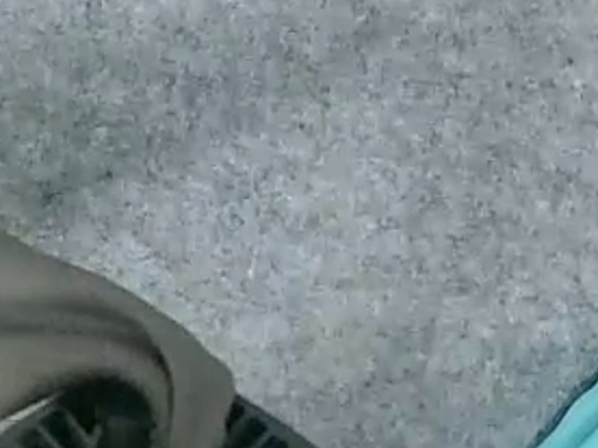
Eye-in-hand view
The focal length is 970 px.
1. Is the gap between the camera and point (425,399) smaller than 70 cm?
Yes
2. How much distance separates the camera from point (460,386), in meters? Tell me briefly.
From the viewpoint of this photo, point (460,386) is 0.301 m away.
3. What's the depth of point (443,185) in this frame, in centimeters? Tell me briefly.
Along the camera's viewing axis, point (443,185) is 30.1 cm out.
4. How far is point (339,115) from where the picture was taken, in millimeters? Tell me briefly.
The distance from the camera to point (339,115) is 294 mm.
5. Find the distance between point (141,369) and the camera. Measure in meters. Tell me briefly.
From the viewpoint of this photo, point (141,369) is 0.128 m away.
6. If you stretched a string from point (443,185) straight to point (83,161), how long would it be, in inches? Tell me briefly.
In the real scene, point (443,185) and point (83,161) are separated by 4.3 in, point to point.
